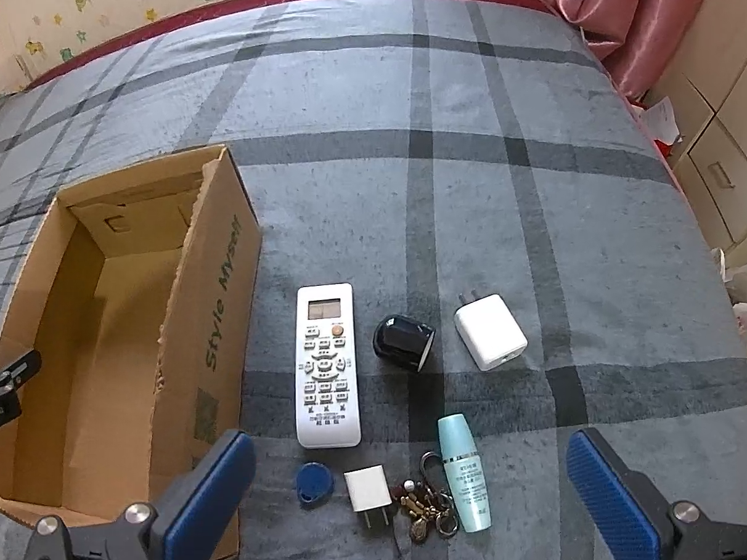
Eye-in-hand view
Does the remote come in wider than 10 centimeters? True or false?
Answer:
false
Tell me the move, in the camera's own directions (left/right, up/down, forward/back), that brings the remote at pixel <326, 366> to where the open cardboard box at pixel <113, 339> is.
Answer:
left by 23.9 centimeters, up by 1.7 centimeters, forward by 1.4 centimeters
